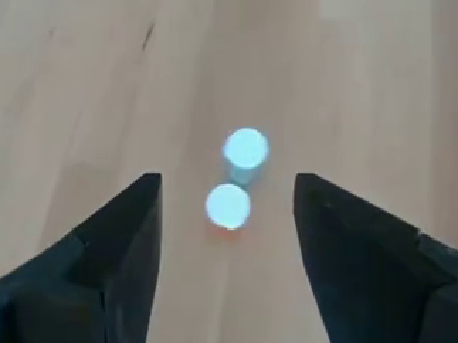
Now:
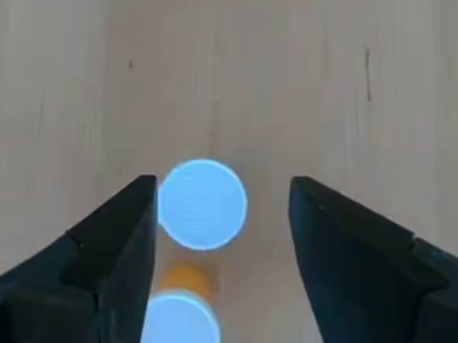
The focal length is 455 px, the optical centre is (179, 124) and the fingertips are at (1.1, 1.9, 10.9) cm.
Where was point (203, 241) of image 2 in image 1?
[245, 162]
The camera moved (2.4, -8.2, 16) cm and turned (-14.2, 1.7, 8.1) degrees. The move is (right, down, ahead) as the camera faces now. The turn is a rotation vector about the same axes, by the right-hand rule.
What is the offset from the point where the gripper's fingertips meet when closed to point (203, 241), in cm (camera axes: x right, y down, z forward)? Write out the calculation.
Same point in image 1: (245, 162)
Lens distortion: small
Without the rotation = (245, 162) rotated by (14.2, -1.7, -8.1) degrees = (229, 40)
Disparity in y = 40 - 241 = -201 px
Pixels from centre = 40 - 124 = -84 px
Depth = (focal length * move down - pixels from centre * move ahead) / disparity = (455 * (-8.2) - (-84) * 16) / (-201) = (-3731 - (-1344)) / (-201) = -2387 / (-201) = 11.9 cm
Right of the camera = (x - centre x) * depth / focal length = (203 - 179) * 11.9 / 455 = 0.6 cm
Down from the camera = (y - centre y) * depth / focal length = (241 - 124) * 11.9 / 455 = 3.1 cm
Offset = (right, down, depth) - fingertips = (0.6, 3.1, 11.9) - (1.1, 1.9, 10.9) = (-0.5, 1.2, 1.0) cm
If I closed now, would that point be between the fingertips? maybe
